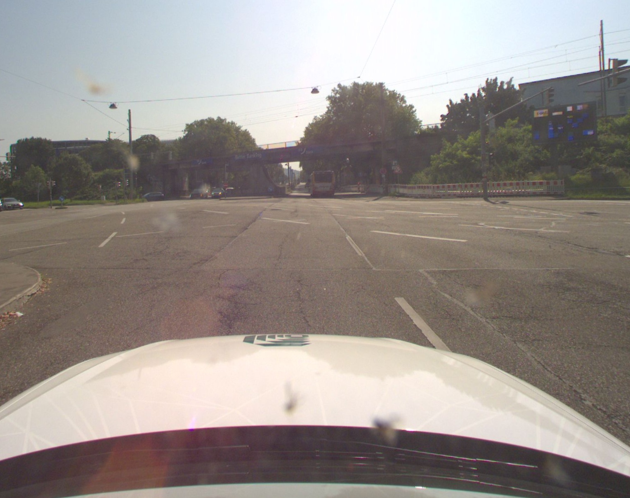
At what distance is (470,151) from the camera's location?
1443 inches

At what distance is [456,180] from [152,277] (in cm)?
3237

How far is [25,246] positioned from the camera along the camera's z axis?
10149 mm

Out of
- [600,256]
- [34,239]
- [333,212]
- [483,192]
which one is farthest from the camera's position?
[483,192]

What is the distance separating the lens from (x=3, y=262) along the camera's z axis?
309 inches

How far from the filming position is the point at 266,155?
57094mm

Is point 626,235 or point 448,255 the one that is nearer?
point 448,255

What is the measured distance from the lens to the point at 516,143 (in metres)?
36.3

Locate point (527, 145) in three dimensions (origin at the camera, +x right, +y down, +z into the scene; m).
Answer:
(17.77, -8.77, 35.21)

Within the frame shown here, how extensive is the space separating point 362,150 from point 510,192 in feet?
72.5

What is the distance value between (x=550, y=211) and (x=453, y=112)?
4746 centimetres

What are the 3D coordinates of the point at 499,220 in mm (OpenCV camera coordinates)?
(6224, -1034, 14529)

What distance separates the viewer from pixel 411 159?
44.9 metres

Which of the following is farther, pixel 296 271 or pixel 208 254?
pixel 208 254

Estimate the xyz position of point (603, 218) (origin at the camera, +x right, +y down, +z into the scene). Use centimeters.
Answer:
(942, -110, 1441)

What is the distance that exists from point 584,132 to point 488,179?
6935 millimetres

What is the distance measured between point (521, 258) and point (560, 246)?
1981 millimetres

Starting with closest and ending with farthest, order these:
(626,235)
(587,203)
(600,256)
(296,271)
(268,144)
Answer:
1. (296,271)
2. (600,256)
3. (626,235)
4. (587,203)
5. (268,144)

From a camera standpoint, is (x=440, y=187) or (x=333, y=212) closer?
(x=333, y=212)

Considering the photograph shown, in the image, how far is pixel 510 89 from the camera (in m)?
53.9

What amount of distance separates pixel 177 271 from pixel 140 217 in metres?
12.9

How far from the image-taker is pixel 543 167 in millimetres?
32747

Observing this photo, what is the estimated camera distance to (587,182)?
28792mm
